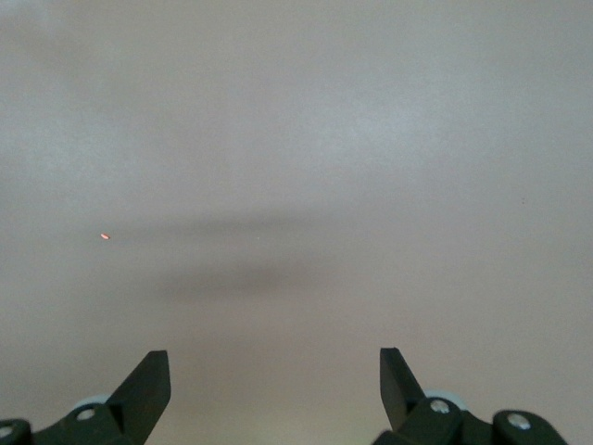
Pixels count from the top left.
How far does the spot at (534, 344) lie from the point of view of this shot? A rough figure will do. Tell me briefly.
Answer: It's about 61cm away.
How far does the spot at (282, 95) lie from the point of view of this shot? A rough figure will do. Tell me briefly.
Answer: It's about 56cm away.
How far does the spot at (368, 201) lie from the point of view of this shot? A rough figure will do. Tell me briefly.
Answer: It's about 59cm away.
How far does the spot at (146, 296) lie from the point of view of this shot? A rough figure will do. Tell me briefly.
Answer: It's about 64cm away.
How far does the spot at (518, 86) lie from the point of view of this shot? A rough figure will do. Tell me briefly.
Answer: It's about 54cm away.
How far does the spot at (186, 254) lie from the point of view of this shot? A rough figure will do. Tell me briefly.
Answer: It's about 62cm away.
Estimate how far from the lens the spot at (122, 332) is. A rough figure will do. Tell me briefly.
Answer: Looks like 65cm.
